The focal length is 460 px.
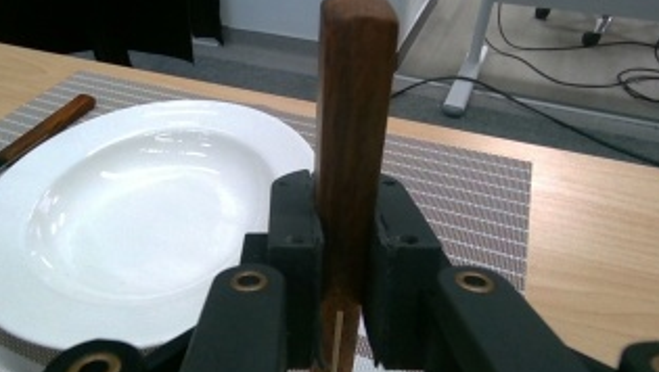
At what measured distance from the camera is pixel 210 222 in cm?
29.2

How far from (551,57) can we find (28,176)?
79.50 inches

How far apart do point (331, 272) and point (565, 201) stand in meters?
0.283

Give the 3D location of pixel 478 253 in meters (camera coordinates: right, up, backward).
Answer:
(0.090, -0.041, -0.285)

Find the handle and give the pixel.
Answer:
[356,143]

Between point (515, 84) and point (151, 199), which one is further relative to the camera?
point (515, 84)

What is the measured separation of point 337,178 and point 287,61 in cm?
188.2

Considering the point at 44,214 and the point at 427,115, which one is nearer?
the point at 44,214

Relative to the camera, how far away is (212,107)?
345mm

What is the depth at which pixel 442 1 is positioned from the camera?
2380 mm

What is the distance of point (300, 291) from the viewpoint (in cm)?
7.8

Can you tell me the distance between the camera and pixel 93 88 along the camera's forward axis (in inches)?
17.20

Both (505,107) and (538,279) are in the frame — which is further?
(505,107)

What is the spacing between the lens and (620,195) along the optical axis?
0.327m

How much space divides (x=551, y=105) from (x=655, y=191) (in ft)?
4.714

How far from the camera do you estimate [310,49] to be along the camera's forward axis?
6.233 ft

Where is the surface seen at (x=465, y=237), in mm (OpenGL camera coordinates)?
(85, -32, -295)

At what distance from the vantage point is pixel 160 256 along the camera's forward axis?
0.887 feet
